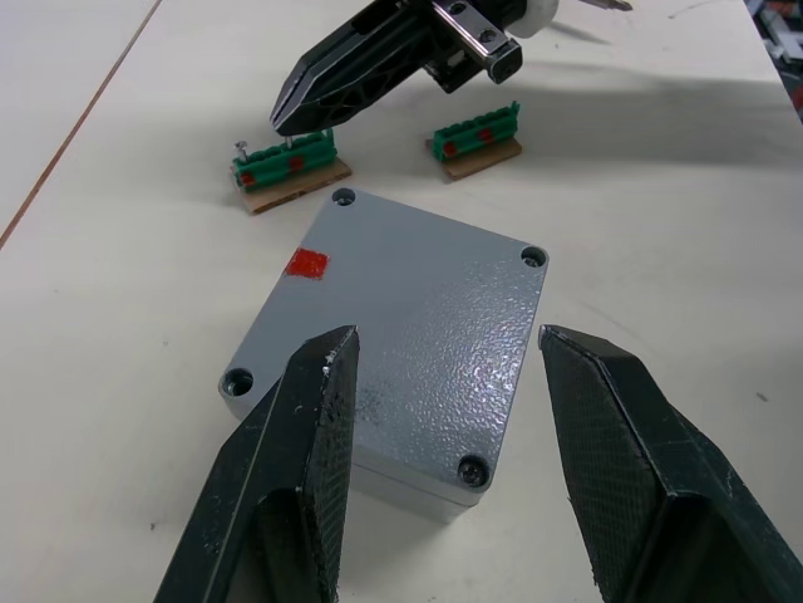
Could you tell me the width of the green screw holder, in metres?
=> 0.015 metres
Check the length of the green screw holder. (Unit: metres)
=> 0.048 metres
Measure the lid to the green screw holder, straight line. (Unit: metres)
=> 0.122 metres
